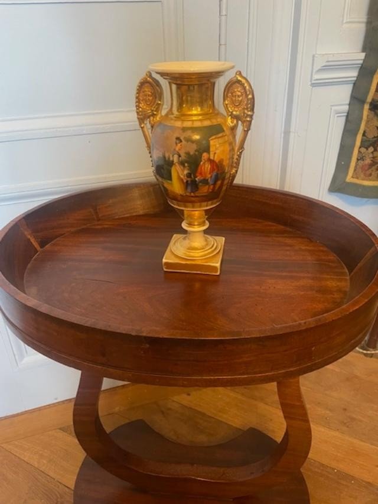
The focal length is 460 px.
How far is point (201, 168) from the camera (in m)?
0.668
